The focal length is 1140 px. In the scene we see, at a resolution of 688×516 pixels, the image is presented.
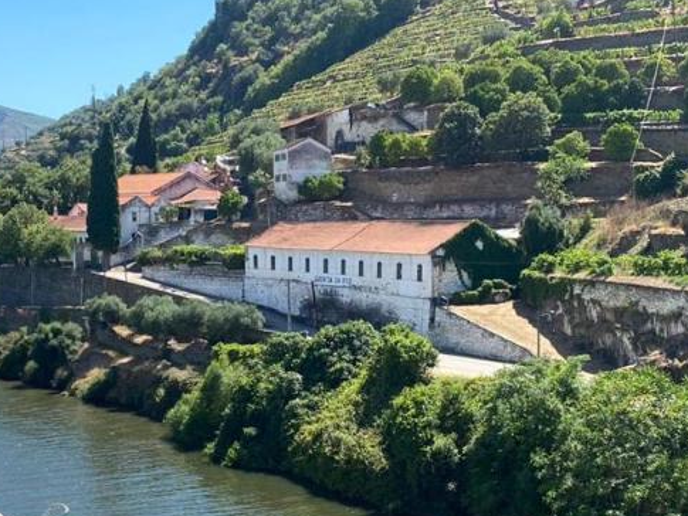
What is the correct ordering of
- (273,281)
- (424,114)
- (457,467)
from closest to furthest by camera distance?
1. (457,467)
2. (273,281)
3. (424,114)

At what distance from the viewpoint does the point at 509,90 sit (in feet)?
235

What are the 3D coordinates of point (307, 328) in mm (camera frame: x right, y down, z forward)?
(-1930, 3754, 60530)

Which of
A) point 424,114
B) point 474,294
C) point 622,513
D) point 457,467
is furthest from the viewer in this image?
point 424,114

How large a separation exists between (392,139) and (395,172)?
9.37ft

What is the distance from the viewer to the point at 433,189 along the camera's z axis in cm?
6738

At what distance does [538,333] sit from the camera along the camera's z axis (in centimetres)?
5113

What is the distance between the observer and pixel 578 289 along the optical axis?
50.8 meters

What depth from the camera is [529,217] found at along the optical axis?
5663 centimetres

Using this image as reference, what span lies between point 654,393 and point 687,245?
14487 mm

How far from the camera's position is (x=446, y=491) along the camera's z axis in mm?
40213

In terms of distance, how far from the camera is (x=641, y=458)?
112ft

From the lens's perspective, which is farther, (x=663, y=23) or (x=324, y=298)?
(x=663, y=23)

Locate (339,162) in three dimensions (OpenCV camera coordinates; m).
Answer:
(-0.25, -6.15, 75.91)

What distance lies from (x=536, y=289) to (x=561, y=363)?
11750 mm

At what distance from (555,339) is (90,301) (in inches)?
1298

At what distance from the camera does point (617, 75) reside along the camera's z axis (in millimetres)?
70601

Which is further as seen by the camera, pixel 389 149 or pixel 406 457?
pixel 389 149

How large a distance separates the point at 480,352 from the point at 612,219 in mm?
10164

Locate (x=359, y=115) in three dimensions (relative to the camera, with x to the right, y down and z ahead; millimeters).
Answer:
(1109, -9677, 80238)

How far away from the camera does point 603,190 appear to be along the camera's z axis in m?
60.5

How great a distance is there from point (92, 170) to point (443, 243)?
31115 millimetres

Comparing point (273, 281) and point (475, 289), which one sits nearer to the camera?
point (475, 289)
